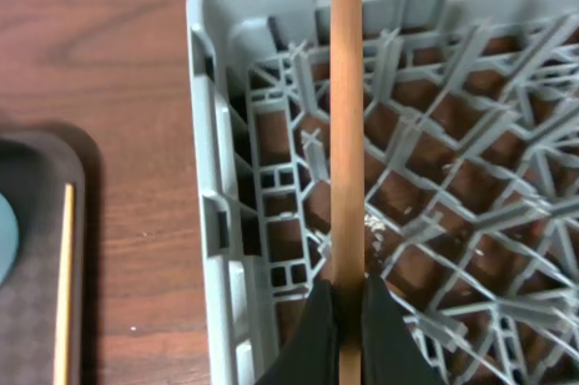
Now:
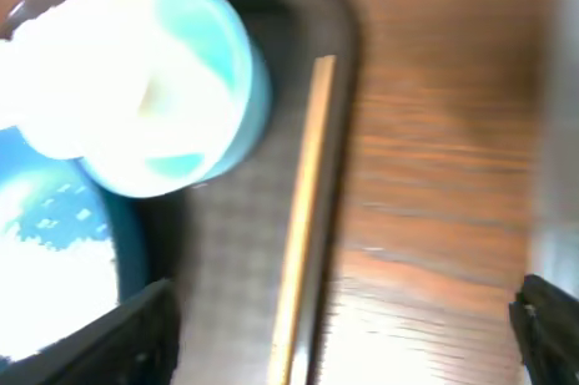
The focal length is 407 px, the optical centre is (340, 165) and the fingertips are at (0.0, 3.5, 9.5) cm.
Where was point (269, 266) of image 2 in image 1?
[36, 379]
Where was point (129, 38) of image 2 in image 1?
out of view
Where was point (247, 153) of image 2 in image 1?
[1, 281]
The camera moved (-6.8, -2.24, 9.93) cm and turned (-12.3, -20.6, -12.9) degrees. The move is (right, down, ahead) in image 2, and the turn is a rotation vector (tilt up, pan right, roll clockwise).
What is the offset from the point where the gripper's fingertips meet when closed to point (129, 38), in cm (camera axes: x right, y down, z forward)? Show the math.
In image 1: out of view, so can't triangulate
Estimated depth ≈ 17.5 cm
Right of the camera = (x − centre x) × depth ÷ focal length = (129 − 340) × 17.5 ÷ 407 = -9.1 cm
Down from the camera = (y − centre y) × depth ÷ focal length = (38 − 165) × 17.5 ÷ 407 = -5.5 cm
From the fingertips = (right, down, depth) − fingertips = (-9.1, -5.5, 17.5) − (0.0, 3.5, 9.5) = (-9.1, -9.0, 8.0) cm
Between the fingers? no
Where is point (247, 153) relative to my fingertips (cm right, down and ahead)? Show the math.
In image 1: (1, 281)
Lens distortion: too large to triangulate
Estimated depth ≈ 24.8 cm
Right of the camera = (x − centre x) × depth ÷ focal length = (247 − 340) × 24.8 ÷ 407 = -5.7 cm
Down from the camera = (y − centre y) × depth ÷ focal length = (153 − 165) × 24.8 ÷ 407 = -0.7 cm
From the fingertips = (right, down, depth) − fingertips = (-5.7, -0.7, 24.8) − (0.0, 3.5, 9.5) = (-5.7, -4.2, 15.3) cm
Between the fingers? no
